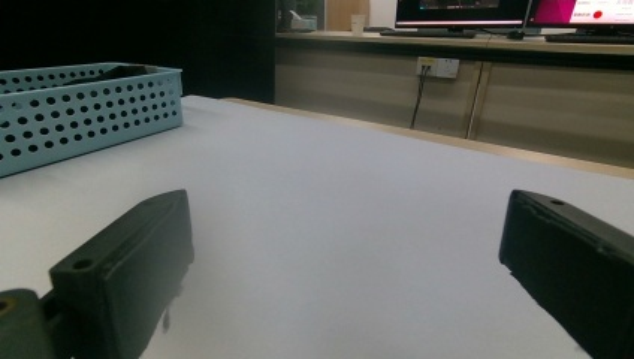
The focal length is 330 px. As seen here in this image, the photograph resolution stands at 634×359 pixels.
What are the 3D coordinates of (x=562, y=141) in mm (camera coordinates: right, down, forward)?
(984, -150, 1288)

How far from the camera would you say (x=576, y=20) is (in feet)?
4.458

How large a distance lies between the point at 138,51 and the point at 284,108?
0.491m

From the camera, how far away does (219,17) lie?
1.066 metres

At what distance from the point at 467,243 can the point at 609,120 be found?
137.4 cm

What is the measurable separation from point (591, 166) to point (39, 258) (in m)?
0.592

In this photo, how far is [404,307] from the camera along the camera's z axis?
7.63 inches

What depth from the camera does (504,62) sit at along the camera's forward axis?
121.0 centimetres

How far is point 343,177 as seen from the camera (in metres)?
0.349

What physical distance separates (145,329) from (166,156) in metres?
0.368

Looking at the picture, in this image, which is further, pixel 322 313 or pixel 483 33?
pixel 483 33

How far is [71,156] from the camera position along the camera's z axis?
38.5 cm

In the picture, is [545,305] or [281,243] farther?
[281,243]

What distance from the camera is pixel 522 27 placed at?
148.0 centimetres

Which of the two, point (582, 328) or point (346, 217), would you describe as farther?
point (346, 217)

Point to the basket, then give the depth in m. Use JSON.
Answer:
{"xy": [82, 112], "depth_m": 0.383}

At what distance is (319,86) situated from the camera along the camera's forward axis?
1733 mm

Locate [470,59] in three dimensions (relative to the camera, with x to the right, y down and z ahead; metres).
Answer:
(0.613, -0.478, 1.288)
